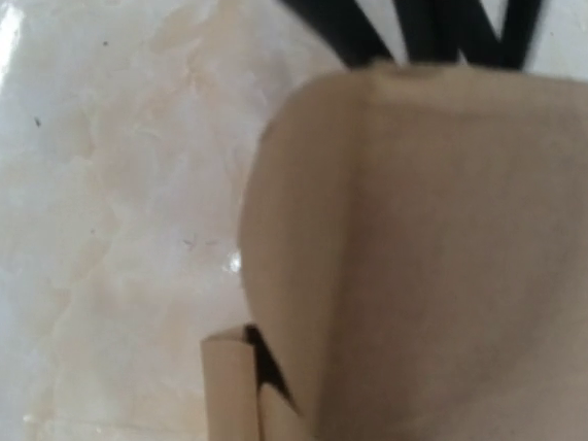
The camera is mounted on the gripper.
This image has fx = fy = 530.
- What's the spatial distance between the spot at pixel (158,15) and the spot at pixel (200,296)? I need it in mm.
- Roughly 118 millimetres.
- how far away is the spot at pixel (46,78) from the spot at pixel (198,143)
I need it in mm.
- Roughly 65 millimetres.
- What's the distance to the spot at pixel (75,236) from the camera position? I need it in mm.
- Roughly 182 millimetres.
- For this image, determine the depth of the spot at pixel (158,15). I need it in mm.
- Roughly 209 millimetres.
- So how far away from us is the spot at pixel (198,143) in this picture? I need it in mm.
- Roughly 204 millimetres.
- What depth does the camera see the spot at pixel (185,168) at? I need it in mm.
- Roughly 200 millimetres.
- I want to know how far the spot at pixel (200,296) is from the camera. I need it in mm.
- Roughly 193 millimetres.
